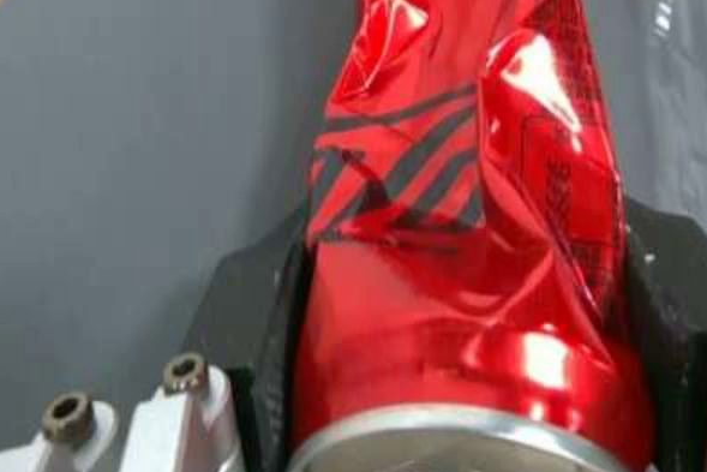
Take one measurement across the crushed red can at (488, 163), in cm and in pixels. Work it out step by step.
Physical size ≈ 5.5 cm
Edge pixels: (313, 157), (616, 169)
Size in the image = √((616 − 313)² + (169 − 157)²) = 303 px
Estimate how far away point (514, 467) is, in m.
0.08
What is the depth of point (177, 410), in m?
0.07
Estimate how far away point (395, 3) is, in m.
0.12
